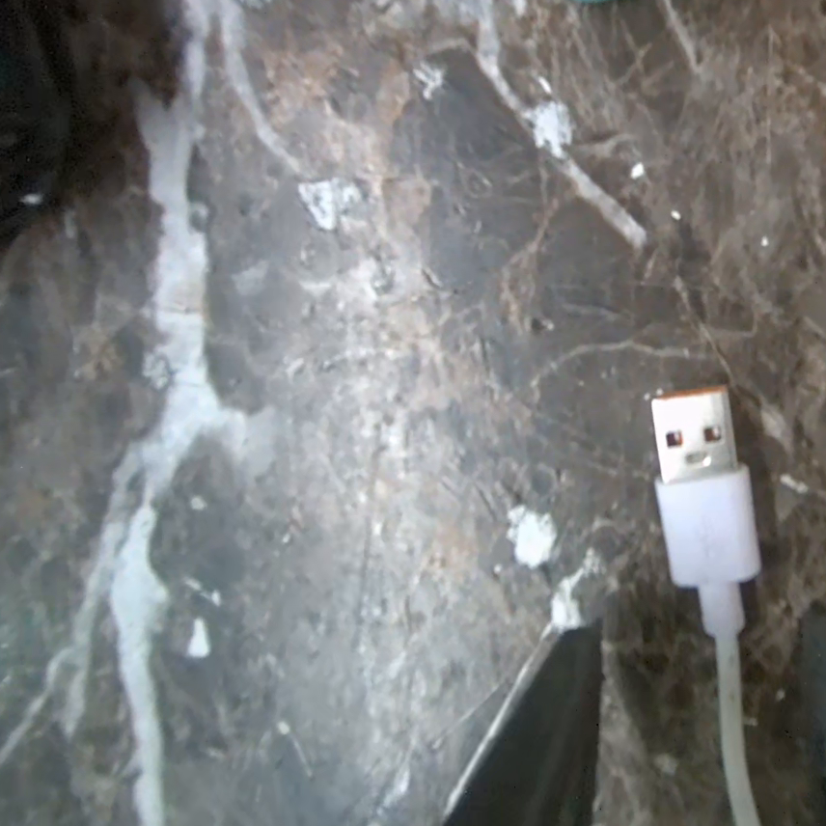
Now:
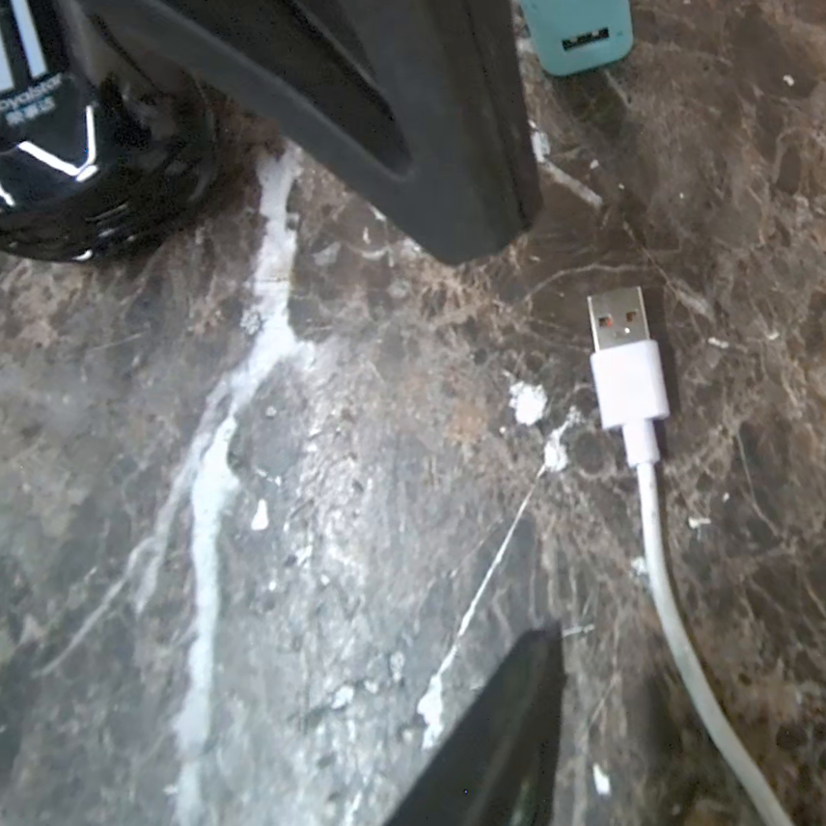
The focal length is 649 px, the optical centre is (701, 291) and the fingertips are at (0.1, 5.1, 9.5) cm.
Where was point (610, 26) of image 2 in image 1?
out of view
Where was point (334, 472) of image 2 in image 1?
[283, 596]
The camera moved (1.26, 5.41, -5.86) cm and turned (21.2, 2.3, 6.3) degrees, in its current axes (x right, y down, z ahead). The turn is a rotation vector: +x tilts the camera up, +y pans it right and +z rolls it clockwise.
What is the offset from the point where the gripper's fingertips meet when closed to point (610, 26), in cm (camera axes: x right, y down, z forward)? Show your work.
Same point in image 1: out of view, so can't triangulate
Depth ~ 16.8 cm
Right of the camera ~ -2.4 cm
Down from the camera ~ -6.4 cm
From the fingertips = (right, down, depth) - fingertips = (-2.4, -6.4, 16.8) - (0.1, 5.1, 9.5) = (-2.5, -11.5, 7.3) cm
Between the fingers? no
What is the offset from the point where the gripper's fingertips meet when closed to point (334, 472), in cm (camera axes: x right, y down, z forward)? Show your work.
Same point in image 1: (283, 596)
Lens distortion: small
Corrected for the turn = (283, 596) rotated by (-21.2, -2.3, -6.3) degrees = (159, 1063)
Shift in y = 1063 - 472 = 591 px
Pixels from centre = 1063 - 291 = 772 px
Depth = (focal length * move down - pixels from centre * move ahead) / shift = (649 * 5.41 - 772 * (-5.86)) / 591 = (3511.09 - (-4523.92)) / 591 = 8035.01 / 591 = 13.6 cm
Right of the camera ~ -7.7 cm
Down from the camera ~ 3.5 cm
From the fingertips = (right, down, depth) - fingertips = (-7.7, 3.5, 13.6) - (0.1, 5.1, 9.5) = (-7.8, -1.6, 4.1) cm
Between the fingers? no
